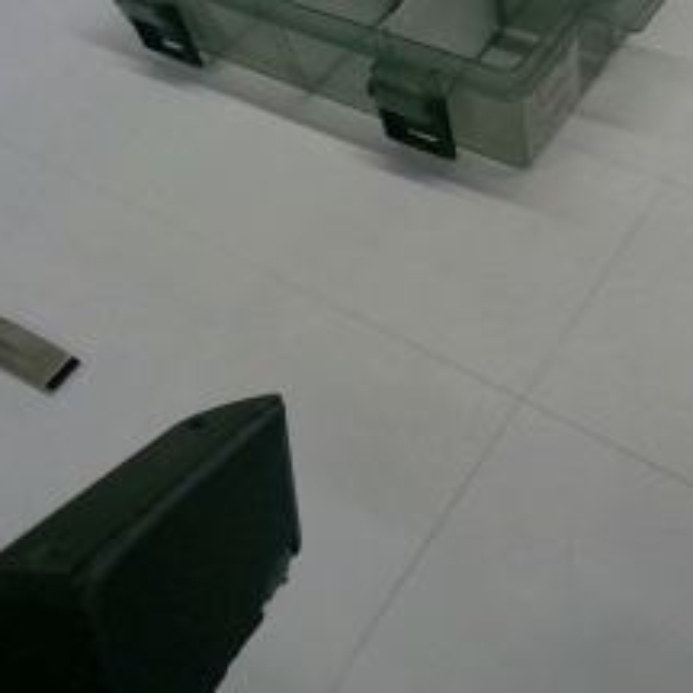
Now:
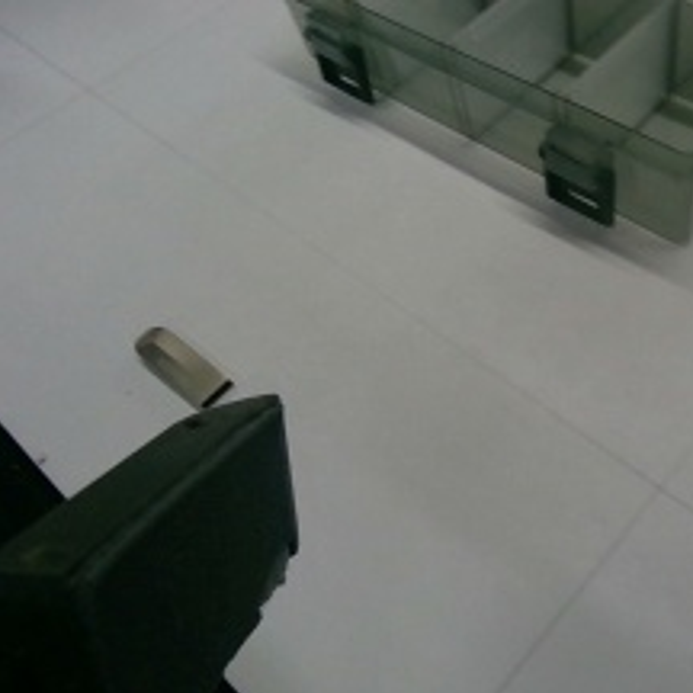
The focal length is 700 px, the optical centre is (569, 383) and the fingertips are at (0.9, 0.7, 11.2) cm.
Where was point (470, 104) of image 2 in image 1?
[298, 53]
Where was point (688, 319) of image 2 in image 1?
[536, 238]
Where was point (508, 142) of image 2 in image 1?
[346, 90]
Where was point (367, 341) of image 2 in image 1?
[218, 301]
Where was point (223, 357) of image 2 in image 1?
[66, 336]
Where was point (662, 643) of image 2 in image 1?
[536, 543]
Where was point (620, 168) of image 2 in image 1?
[453, 98]
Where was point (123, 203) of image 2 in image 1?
out of view
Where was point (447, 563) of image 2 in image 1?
[317, 502]
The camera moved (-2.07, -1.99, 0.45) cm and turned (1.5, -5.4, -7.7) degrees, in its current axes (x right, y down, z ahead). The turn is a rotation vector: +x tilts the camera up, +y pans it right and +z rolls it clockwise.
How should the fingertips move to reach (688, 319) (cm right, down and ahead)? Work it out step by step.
In image 1: (536, 238)
Lens distortion: small
Without the rotation = (536, 238) rotated by (-1.5, 5.4, 7.7) degrees = (620, 258)
Parallax in x = 620 − 688 = -68 px
Pixels from centre = 620 − 569 = 51 px
Depth = (focal length × move right − pixels from centre × move ahead) ÷ parallax = (700 × (-2.07) − 51 × 0.45) ÷ (-68) = (-1449 − 22.95) ÷ (-68) = -1471.95 ÷ (-68) = 21.6 cm
Right of the camera = (x − centre x) × depth ÷ focal length = (688 − 569) × 21.6 ÷ 700 = 3.7 cm
Down from the camera = (y − centre y) × depth ÷ focal length = (319 − 383) × 21.6 ÷ 700 = -2.0 cm
From the fingertips = (right, down, depth) − fingertips = (3.7, -2.0, 21.6) − (0.9, 0.7, 11.2) = (2.8, -2.7, 10.4) cm
Between the fingers? no
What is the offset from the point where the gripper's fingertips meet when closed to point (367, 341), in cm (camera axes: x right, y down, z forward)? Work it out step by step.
In image 1: (218, 301)
Lens distortion: small
Without the rotation = (218, 301) rotated by (-1.5, 5.4, 7.7) degrees = (310, 282)
Parallax in y = 282 − 341 = -59 px
Pixels from centre = 282 − 383 = -101 px
Depth = (focal length × move down − pixels from centre × move ahead) ÷ parallax = (700 × (-1.99) − (-101) × 0.45) ÷ (-59) = (-1393 − (-45.45)) ÷ (-59) = -1347.55 ÷ (-59) = 22.8 cm
Right of the camera = (x − centre x) × depth ÷ focal length = (367 − 569) × 22.8 ÷ 700 = -6.6 cm
Down from the camera = (y − centre y) × depth ÷ focal length = (341 − 383) × 22.8 ÷ 700 = -1.4 cm
From the fingertips = (right, down, depth) − fingertips = (-6.6, -1.4, 22.8) − (0.9, 0.7, 11.2) = (-7.5, -2.1, 11.6) cm
Between the fingers? no
